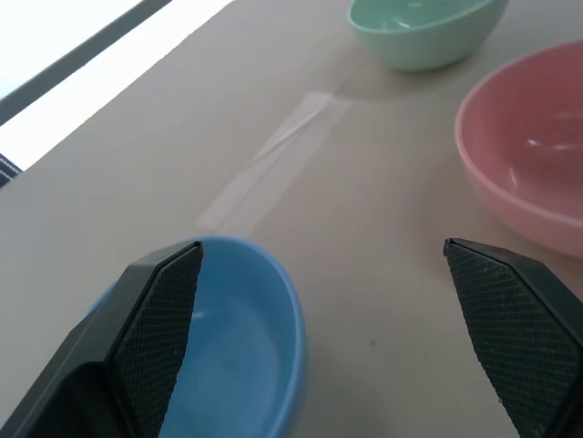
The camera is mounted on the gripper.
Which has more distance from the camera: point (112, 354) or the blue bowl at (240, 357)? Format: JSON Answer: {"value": "blue bowl at (240, 357)"}
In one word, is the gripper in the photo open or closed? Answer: Open
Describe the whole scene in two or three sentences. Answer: Three bowls, one blue, one pink and one pale green, sit on a plain, light greyish-brown surface with a strip of clear tape on it. Two dark, textured gripper fingers reach in from the bottom of the view, one of them partly covering the blue bowl. A bright area shows beyond the surface at the top left.
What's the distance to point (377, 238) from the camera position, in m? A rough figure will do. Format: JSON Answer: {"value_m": 0.23}
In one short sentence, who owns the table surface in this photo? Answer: The photo can't show who owns it.
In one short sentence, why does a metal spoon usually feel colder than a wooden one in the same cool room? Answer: Metal conducts heat away from your hand faster than wood does.
